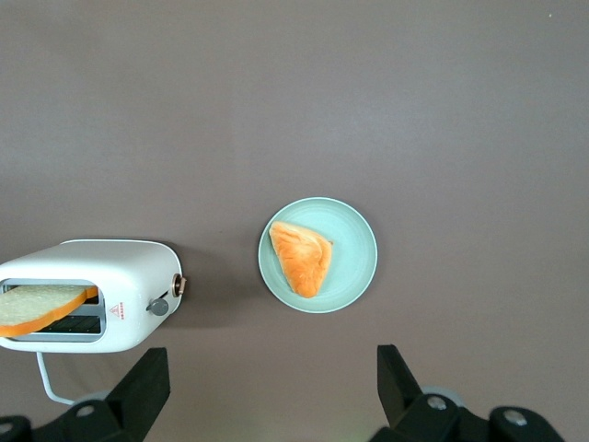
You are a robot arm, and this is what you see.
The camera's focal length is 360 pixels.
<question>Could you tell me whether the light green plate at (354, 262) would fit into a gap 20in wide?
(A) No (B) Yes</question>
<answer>B</answer>
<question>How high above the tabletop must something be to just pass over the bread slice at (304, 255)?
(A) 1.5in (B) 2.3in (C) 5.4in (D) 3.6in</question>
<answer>A</answer>
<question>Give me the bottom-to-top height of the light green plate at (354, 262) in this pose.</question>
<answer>0.6in.</answer>
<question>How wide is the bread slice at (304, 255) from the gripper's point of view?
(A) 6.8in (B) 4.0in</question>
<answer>B</answer>
